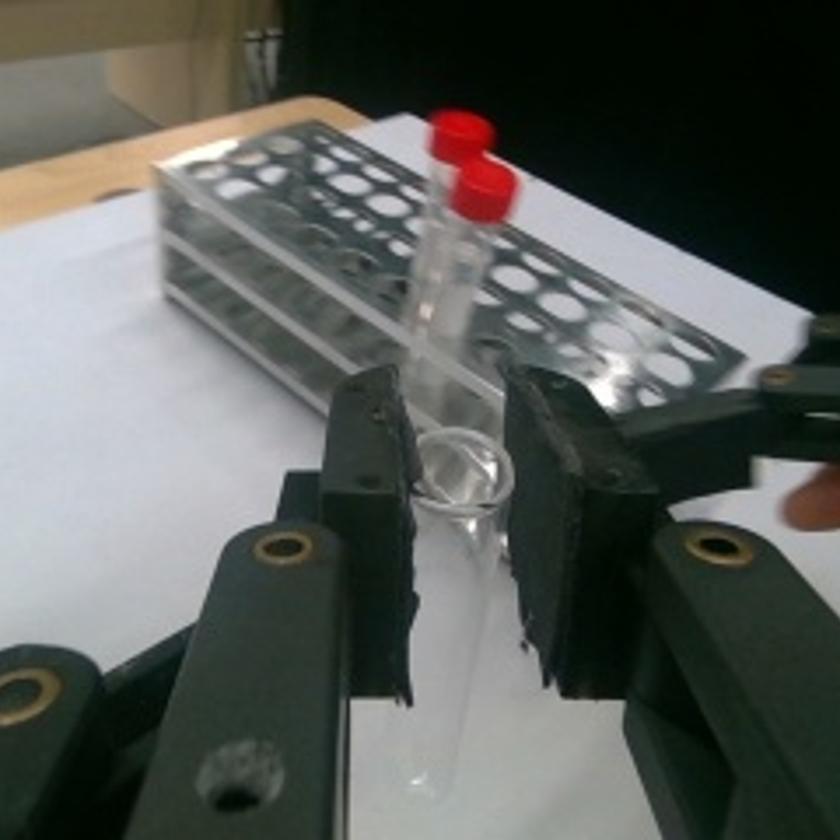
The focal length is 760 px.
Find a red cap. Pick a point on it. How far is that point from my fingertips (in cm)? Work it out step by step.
Where the fingertips would meet: at (441, 433), depth: about 11.2 cm
Red cap: at (484, 190), depth: about 22.9 cm
Forward = object depth - fingertip depth = 22.9 - 11.2 = 11.7 cm
Right of the fingertips: about 2.3 cm
Down from the fingertips: about -7.1 cm
Total distance = sqrt(forward^2 + right^2 + down^2) = sqrt(11.7^2 + 2.3^2 + (-7.1)^2) = 13.9 cm
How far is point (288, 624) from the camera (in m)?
0.06
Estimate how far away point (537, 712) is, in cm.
25.2
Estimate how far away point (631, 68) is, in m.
1.03
